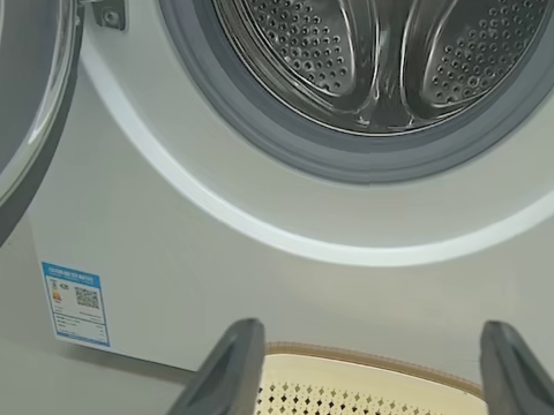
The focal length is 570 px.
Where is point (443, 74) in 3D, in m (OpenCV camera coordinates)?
(0.140, -0.113, 0.475)

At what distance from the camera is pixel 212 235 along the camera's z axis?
55.8cm

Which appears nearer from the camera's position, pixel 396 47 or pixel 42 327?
pixel 396 47

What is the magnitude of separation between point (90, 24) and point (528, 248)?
0.411m

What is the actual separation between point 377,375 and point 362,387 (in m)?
0.023

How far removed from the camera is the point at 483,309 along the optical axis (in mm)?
518

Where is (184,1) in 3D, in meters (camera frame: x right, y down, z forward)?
(-0.070, -0.159, 0.473)

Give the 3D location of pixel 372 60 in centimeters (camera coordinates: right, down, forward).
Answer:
(8.4, -12.9, 50.5)

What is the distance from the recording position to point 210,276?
22.97 inches

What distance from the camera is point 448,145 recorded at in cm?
47.1

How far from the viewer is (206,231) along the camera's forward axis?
558 millimetres

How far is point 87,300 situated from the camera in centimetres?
64.7

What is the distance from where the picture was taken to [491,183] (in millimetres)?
475

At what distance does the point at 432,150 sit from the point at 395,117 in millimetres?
49

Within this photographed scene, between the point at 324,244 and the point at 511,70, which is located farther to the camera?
the point at 324,244

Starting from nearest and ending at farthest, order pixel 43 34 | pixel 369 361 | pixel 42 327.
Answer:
1. pixel 43 34
2. pixel 369 361
3. pixel 42 327

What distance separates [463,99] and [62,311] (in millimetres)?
484

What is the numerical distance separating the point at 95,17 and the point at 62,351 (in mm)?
409

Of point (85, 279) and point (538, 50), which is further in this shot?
point (85, 279)

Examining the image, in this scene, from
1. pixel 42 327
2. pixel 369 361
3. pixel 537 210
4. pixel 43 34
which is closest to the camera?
pixel 43 34

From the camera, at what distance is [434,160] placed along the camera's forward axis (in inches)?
18.93

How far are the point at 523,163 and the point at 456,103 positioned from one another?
76mm

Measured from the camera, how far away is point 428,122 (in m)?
0.485
